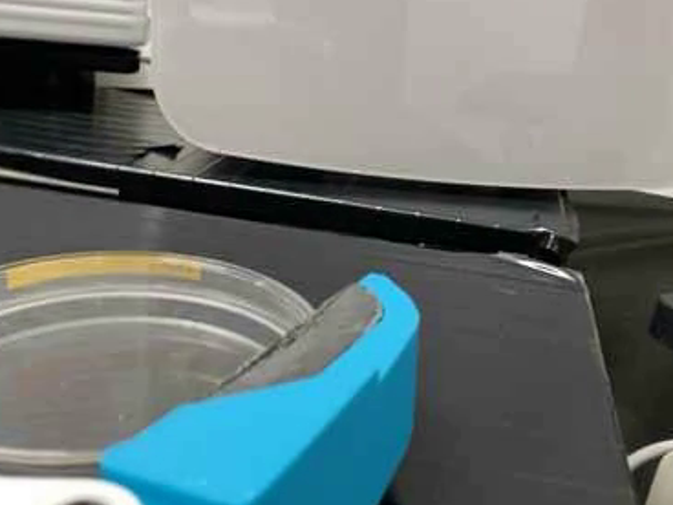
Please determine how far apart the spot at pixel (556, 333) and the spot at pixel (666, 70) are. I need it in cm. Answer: It comes to 17.2 cm.
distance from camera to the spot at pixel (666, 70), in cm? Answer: Estimated at 35.0 cm.
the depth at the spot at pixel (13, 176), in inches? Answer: 14.5 in from the camera.
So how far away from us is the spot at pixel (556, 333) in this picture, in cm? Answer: It's roughly 23.8 cm from the lens.
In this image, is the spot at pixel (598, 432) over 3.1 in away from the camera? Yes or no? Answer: Yes
